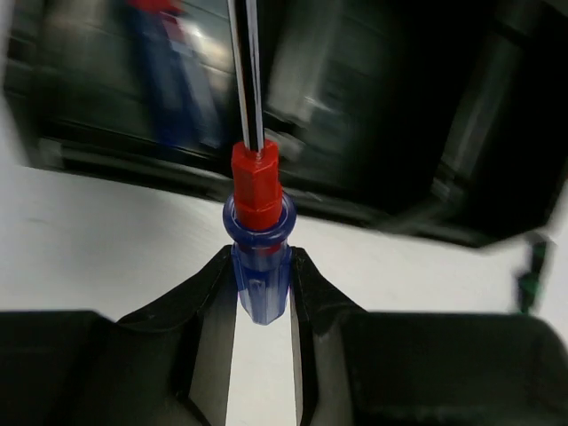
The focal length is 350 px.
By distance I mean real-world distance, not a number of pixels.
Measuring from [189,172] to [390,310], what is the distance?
24.7 centimetres

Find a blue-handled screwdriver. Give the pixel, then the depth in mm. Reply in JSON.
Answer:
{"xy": [256, 185], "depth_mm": 92}

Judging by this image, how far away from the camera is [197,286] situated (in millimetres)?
98

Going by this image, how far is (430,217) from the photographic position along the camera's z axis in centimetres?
24.3

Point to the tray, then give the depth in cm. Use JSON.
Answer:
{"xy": [398, 134], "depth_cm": 27.0}

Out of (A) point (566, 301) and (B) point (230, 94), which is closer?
(B) point (230, 94)

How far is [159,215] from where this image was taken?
9.67 inches

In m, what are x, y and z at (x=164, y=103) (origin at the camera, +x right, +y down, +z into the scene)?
(-0.072, -0.072, 0.222)

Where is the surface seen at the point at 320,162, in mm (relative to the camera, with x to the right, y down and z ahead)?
(34, -41, 270)

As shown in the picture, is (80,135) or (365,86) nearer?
(80,135)

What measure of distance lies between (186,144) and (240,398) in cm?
23.3

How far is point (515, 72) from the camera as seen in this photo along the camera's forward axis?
0.212m

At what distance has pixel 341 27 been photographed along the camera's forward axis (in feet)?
0.800

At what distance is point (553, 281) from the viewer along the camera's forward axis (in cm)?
42.2

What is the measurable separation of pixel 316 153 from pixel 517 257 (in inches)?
11.15

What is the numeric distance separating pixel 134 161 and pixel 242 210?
0.392 ft

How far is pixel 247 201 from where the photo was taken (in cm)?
9.7

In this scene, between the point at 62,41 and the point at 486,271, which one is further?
the point at 486,271

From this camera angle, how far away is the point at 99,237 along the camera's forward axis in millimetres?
237
